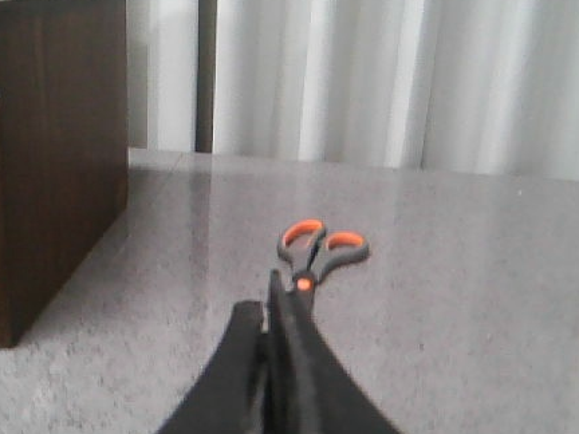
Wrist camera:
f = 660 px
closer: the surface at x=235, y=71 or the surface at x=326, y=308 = the surface at x=326, y=308
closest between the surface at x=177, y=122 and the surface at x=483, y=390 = the surface at x=483, y=390
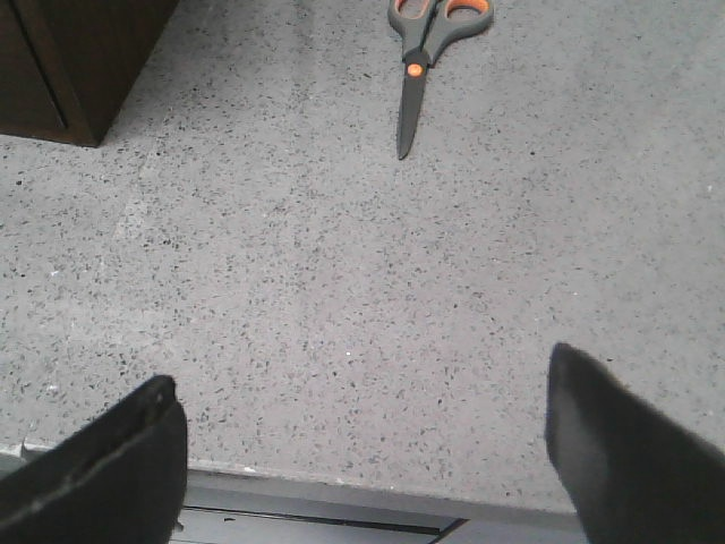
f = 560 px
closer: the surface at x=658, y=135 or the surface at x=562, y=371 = the surface at x=562, y=371
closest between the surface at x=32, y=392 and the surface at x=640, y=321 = the surface at x=32, y=392
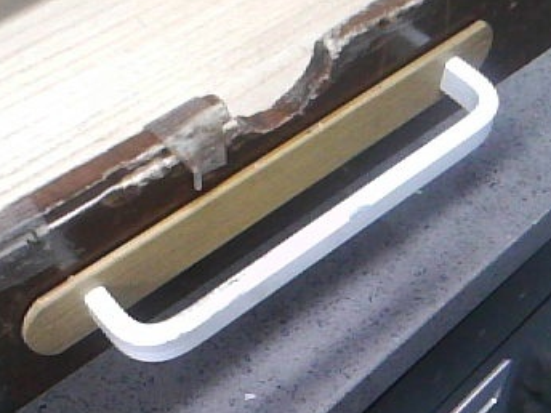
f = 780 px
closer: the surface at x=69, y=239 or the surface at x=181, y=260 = the surface at x=69, y=239
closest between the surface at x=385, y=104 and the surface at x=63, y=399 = the surface at x=385, y=104
